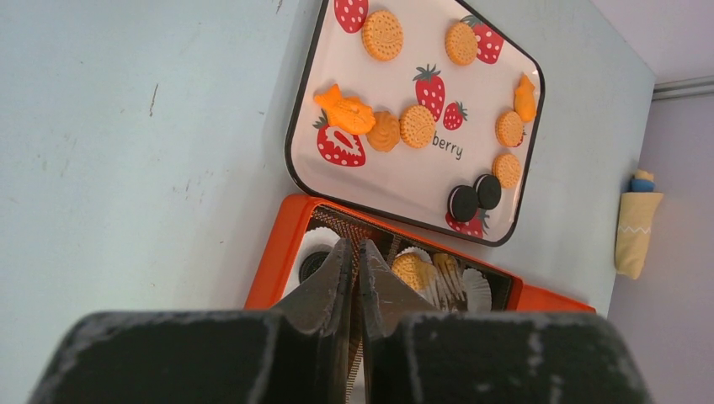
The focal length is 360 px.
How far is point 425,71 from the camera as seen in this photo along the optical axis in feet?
1.345

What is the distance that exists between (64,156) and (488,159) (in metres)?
0.444

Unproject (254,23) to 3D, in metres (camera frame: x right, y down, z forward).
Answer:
(-0.089, -0.154, 0.307)

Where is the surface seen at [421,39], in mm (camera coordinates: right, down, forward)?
(70, -183, 403)

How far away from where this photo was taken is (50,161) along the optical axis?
24.3 cm

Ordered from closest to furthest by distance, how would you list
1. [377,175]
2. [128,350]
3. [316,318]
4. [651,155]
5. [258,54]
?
[128,350], [316,318], [258,54], [377,175], [651,155]

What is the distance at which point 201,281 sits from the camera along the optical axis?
30.3 cm

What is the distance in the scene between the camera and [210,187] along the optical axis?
0.984ft

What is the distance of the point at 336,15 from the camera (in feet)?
1.123

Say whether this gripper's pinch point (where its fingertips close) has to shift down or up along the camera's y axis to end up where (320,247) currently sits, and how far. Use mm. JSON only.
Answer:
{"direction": "down", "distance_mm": 25}

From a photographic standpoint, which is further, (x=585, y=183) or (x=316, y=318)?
(x=585, y=183)

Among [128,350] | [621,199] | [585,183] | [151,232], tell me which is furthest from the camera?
[621,199]

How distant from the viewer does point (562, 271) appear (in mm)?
614

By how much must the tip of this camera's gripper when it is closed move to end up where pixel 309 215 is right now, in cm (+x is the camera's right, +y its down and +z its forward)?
(-3.9, -0.9, 14.7)

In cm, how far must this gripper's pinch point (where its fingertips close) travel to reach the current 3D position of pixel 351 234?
21.6

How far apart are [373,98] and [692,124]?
76.4cm

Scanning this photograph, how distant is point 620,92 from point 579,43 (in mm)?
172

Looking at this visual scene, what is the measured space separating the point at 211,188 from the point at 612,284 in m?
0.786

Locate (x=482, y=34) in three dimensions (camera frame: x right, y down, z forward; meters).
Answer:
(0.154, -0.212, 0.450)

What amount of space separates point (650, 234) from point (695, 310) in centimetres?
16.0

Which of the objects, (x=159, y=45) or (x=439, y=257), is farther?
(x=439, y=257)

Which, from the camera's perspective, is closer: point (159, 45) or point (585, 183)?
point (159, 45)

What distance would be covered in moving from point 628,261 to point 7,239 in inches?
34.93

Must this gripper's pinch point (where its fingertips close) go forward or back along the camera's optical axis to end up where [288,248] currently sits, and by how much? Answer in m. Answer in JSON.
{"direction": "forward", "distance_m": 0.145}

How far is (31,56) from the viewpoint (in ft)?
0.767

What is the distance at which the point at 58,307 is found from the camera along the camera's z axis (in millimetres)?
253

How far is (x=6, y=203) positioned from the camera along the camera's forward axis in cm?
23.4
